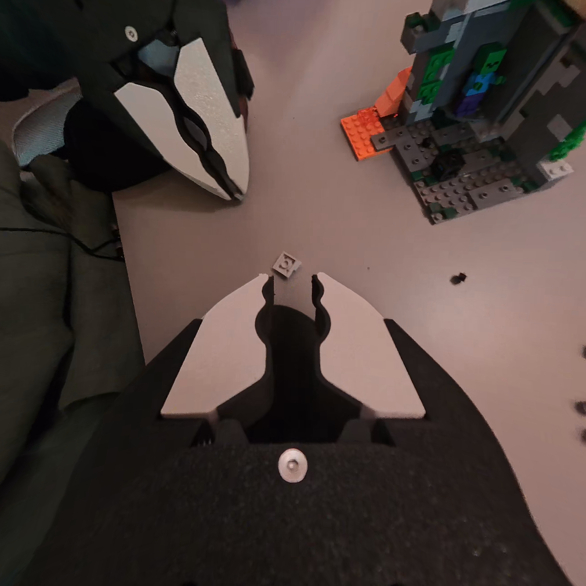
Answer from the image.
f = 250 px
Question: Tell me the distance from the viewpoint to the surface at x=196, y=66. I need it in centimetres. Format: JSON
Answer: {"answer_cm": 14.5}

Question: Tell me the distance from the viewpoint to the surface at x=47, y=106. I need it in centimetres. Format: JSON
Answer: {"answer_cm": 34.4}

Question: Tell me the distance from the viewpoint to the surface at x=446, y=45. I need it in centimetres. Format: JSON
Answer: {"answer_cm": 16.7}

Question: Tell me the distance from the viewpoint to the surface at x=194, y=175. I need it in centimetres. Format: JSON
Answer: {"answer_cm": 18.8}

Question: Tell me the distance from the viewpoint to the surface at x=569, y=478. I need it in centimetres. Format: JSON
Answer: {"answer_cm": 14.1}

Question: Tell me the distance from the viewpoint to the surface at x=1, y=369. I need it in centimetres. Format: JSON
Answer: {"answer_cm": 14.2}

